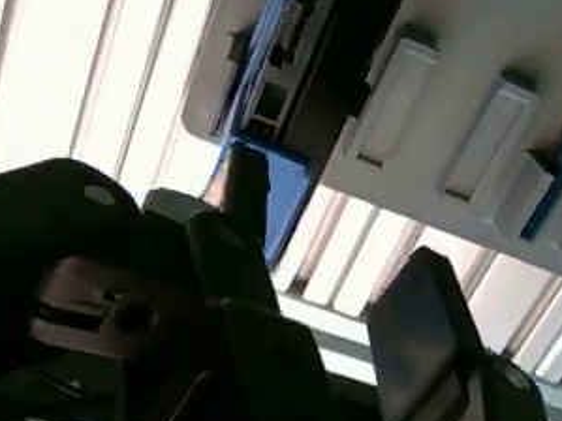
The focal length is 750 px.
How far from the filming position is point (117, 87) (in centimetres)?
32.9

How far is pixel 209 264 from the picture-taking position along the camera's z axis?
106 millimetres

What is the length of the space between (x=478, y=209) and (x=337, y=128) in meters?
0.185

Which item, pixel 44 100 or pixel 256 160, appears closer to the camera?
pixel 256 160

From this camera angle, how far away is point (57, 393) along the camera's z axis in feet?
4.231

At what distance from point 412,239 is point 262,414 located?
0.950 ft

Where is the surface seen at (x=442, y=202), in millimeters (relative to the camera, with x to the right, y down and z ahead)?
(74, -3, 342)

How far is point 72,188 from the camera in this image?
0.106m

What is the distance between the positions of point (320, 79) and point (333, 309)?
22.4 cm

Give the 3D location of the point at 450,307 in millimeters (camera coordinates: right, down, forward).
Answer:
(29, 17, 128)

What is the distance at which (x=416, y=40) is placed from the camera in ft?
1.004

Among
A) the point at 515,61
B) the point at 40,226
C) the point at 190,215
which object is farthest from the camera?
the point at 515,61

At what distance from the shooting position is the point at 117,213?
106 mm

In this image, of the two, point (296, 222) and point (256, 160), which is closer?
point (256, 160)

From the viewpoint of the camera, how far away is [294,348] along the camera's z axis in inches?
3.50

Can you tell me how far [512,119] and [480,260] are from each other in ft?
0.254

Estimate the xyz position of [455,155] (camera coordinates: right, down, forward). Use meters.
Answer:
(0.076, -0.024, 0.330)

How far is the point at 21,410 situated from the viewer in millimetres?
1187

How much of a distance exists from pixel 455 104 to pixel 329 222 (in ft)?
0.261

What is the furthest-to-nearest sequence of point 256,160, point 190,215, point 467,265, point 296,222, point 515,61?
point 467,265 → point 515,61 → point 296,222 → point 256,160 → point 190,215

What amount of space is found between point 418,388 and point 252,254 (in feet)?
0.120

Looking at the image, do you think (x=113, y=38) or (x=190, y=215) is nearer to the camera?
(x=190, y=215)

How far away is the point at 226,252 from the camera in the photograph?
11.0 cm
